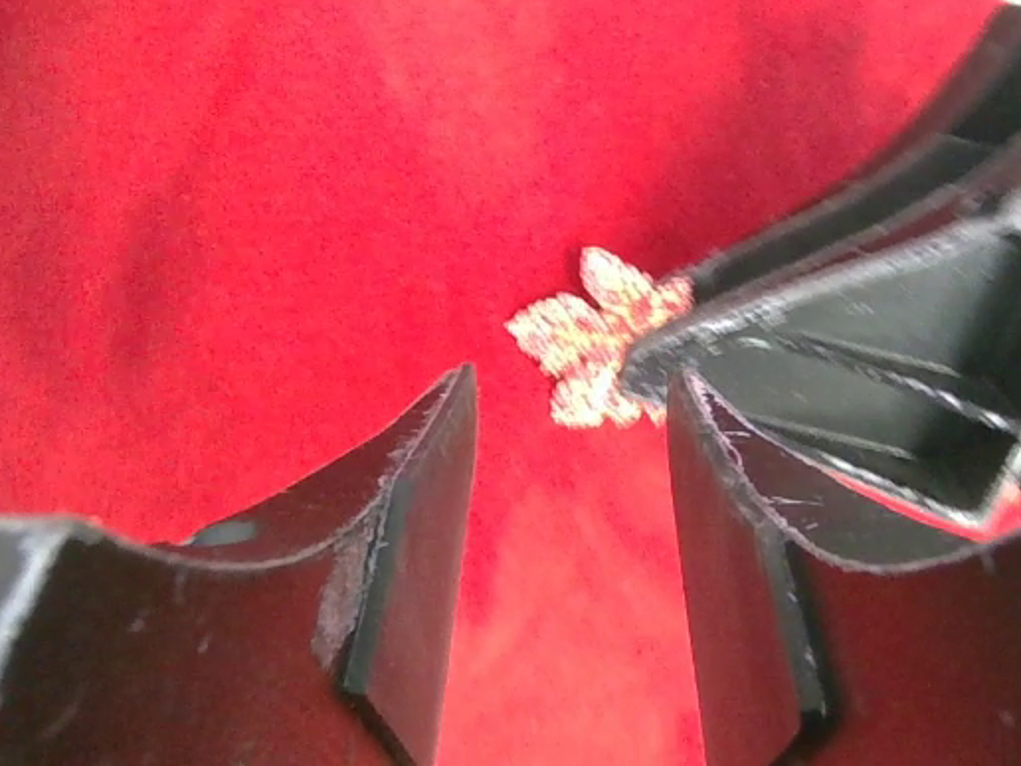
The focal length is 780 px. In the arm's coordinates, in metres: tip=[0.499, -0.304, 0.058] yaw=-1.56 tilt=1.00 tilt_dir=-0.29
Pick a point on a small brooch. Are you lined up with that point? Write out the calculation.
Small brooch: at (578, 341)
Where the gripper would land if lowered straight down: (501, 378)
Offset right in the image ~ 0.019 m
Offset up in the image ~ 0.009 m
Image right, in the arm's axes = (cos(yaw), sin(yaw)) = (cos(-1.56), sin(-1.56)) = (0.011, -1.000)
Image up, in the arm's axes = (-sin(yaw), cos(yaw)) = (1.000, 0.011)
Move = offset right * image right + offset up * image up = 0.019 * (0.011, -1.000) + 0.009 * (1.000, 0.011) = (0.009, -0.019) m
New position = tip + move = (0.499, -0.304) + (0.009, -0.019) = (0.508, -0.323) m
Length of the move = sqrt(0.009**2 + (-0.019)**2) = 0.021 m
Lined up (within 0.02 m)? 0.021 >= 0.02, so no
